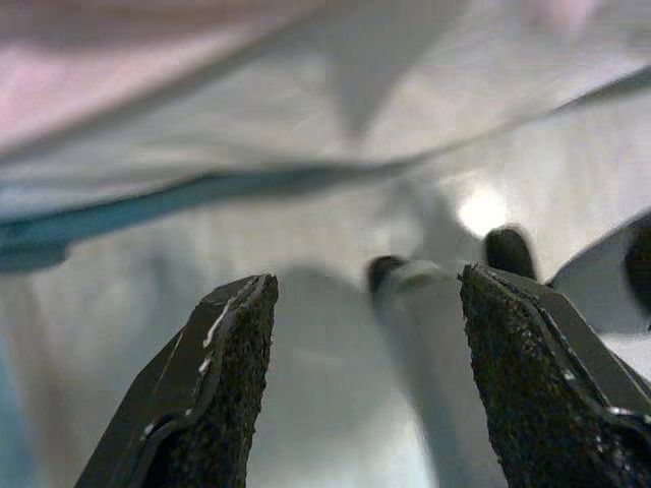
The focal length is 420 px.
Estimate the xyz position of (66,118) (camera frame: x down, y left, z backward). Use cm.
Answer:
(-7.1, 14.9, -23.5)

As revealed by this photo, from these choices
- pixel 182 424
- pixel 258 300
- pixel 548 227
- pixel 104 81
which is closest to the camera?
pixel 182 424

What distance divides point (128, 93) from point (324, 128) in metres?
0.14

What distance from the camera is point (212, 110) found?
262 mm

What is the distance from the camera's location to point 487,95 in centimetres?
32.9

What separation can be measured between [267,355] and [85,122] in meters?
0.21

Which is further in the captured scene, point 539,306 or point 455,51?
point 455,51

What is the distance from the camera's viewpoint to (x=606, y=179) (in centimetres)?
59.1

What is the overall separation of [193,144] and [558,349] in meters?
0.28

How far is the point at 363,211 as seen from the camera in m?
0.63

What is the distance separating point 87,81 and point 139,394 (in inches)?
8.22

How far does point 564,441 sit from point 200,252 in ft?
2.04

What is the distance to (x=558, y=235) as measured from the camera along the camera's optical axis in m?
0.60

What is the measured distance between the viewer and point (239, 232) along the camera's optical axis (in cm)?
64.3

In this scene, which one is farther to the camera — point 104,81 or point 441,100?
point 441,100

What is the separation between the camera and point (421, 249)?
0.61m

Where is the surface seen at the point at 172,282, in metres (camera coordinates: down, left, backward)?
(0.059, 0.236, -0.627)

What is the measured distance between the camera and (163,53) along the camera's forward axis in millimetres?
200

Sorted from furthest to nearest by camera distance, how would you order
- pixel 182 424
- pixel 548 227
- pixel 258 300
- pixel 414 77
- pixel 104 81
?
pixel 548 227
pixel 414 77
pixel 104 81
pixel 258 300
pixel 182 424

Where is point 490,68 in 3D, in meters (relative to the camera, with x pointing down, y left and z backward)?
(-0.124, -0.115, -0.293)

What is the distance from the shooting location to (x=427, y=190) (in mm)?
620

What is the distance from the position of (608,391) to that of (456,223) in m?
0.57

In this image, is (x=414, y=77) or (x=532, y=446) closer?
(x=532, y=446)
